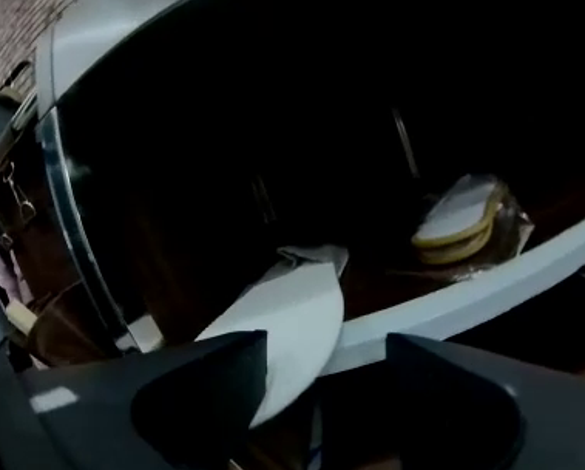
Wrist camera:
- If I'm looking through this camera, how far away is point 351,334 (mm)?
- 151mm.
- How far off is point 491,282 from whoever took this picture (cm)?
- 12.8cm.
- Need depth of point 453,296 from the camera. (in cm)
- 13.7cm.
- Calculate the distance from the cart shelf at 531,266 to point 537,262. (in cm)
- 0.8cm.
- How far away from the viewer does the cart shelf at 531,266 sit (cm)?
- 11.9cm.
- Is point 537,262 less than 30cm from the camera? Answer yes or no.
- Yes.
